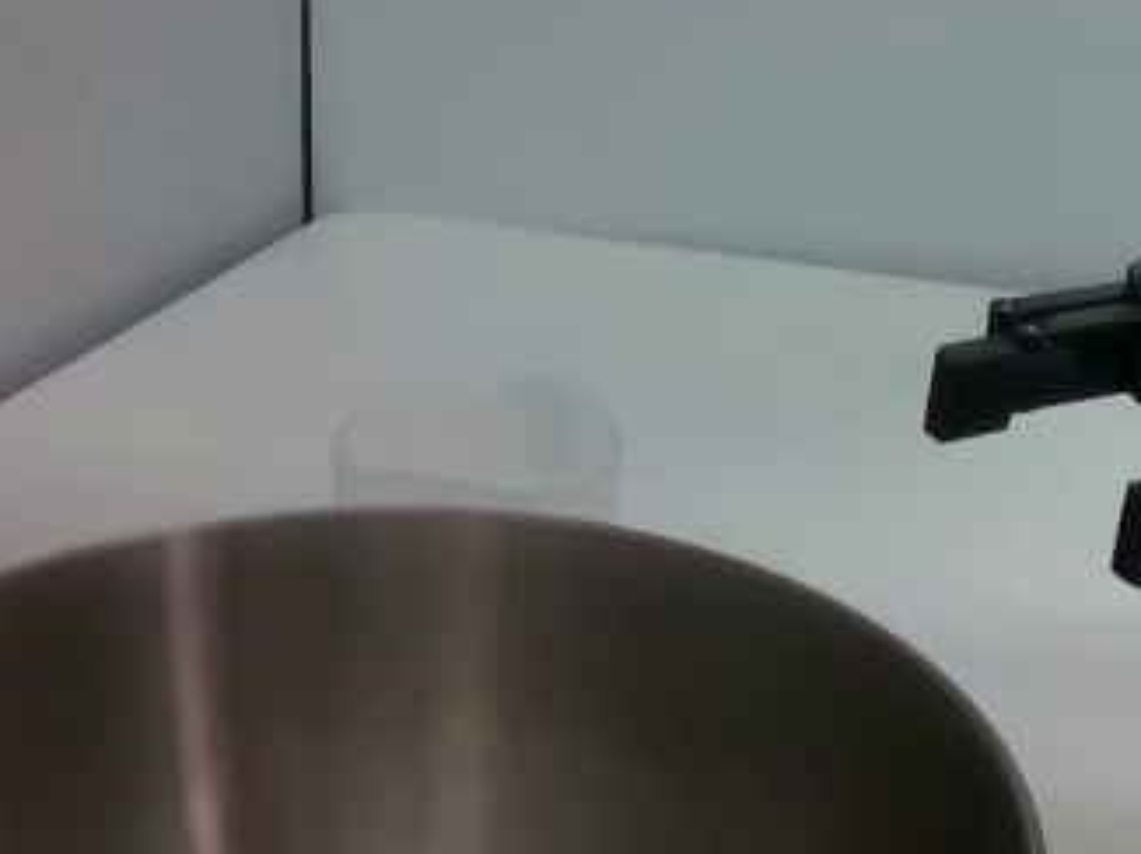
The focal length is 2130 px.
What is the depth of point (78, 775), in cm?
41.3
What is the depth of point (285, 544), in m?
0.439
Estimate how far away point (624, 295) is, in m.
0.857
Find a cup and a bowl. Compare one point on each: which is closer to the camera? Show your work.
Cup: at (474, 446), depth ≈ 52.3 cm
Bowl: at (299, 764), depth ≈ 43.6 cm
Depths: 43.6 < 52.3
Answer: bowl
